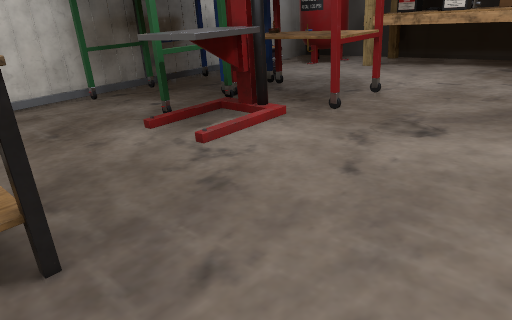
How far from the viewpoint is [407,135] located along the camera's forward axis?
5.641ft

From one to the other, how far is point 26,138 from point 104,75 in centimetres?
127.4

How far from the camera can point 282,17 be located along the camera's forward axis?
4.56m

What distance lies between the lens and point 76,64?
3015mm

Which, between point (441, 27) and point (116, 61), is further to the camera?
point (441, 27)

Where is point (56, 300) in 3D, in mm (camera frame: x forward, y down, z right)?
(833, 313, -444)

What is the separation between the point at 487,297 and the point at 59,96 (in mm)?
3058

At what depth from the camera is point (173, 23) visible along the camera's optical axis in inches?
141.24

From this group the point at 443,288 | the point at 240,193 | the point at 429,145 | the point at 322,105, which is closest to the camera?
the point at 443,288

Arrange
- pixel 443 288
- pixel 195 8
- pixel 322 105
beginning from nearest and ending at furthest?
pixel 443 288 < pixel 322 105 < pixel 195 8

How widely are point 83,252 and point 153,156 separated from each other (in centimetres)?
71.8

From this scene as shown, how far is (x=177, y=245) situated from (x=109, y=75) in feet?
8.68

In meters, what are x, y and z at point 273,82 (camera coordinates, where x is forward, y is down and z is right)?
(3.223, -0.667, 0.151)

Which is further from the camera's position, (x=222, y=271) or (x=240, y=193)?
(x=240, y=193)

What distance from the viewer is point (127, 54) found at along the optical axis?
331.3 cm

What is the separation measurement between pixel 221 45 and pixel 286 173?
100.2cm

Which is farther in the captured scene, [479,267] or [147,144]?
[147,144]

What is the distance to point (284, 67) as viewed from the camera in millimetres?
4033

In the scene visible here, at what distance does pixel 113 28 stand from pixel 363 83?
6.977 ft

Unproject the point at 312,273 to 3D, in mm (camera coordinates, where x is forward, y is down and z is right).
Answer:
(864, 262, 130)

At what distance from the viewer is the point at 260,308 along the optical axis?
0.77m

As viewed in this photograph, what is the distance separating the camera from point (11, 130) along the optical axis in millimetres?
787

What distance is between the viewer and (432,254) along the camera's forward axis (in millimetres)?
901
